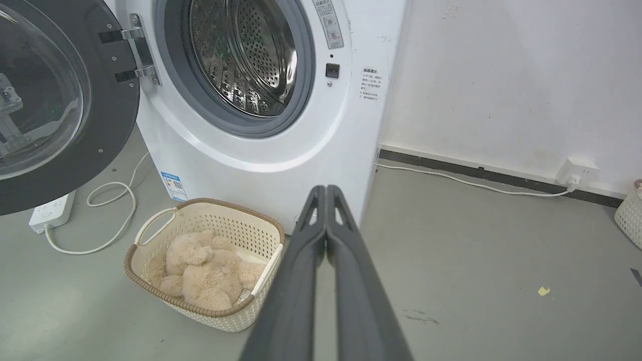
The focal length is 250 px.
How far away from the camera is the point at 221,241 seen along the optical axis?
2.003 ft

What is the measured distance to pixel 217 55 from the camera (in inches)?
21.71

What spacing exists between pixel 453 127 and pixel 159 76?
0.920 meters

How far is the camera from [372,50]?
0.355 metres

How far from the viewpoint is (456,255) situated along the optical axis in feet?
2.300

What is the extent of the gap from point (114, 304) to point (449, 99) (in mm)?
1131

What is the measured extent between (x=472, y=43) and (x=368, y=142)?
0.595 meters

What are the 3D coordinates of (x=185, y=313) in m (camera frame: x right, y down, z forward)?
(-0.265, 0.268, 0.478)

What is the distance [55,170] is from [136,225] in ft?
1.078

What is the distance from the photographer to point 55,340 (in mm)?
487

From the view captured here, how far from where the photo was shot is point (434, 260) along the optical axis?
2.251 feet

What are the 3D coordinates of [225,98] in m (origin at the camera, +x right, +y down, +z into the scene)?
(-0.226, -0.190, 0.594)

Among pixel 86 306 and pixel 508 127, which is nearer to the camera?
pixel 86 306

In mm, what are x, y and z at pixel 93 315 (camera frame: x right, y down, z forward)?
(-514, 316, 534)

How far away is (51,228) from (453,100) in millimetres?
1366

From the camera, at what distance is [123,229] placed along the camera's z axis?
0.726m

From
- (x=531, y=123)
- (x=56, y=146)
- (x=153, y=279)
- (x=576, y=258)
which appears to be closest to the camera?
(x=56, y=146)

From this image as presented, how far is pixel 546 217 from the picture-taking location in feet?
2.693

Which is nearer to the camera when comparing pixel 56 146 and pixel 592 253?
pixel 56 146

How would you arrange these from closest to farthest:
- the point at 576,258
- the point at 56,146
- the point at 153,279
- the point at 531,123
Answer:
the point at 56,146 → the point at 153,279 → the point at 576,258 → the point at 531,123

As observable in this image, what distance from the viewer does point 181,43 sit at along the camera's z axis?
51.6cm

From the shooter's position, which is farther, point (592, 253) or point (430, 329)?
point (592, 253)

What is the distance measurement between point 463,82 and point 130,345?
1139 millimetres
